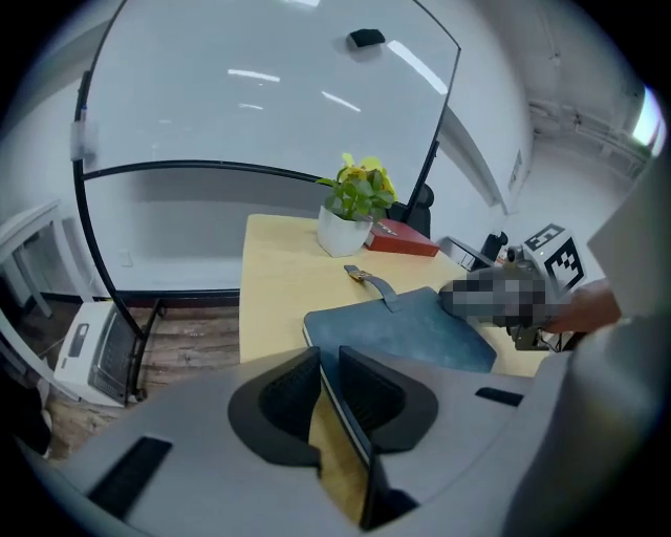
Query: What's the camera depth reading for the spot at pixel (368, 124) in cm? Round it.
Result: 38 cm
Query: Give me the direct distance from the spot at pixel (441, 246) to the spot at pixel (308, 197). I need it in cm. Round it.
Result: 154 cm
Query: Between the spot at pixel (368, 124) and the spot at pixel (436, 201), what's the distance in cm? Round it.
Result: 104 cm
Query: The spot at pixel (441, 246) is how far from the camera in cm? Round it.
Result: 153 cm
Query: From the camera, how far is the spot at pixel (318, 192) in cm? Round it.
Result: 74 cm
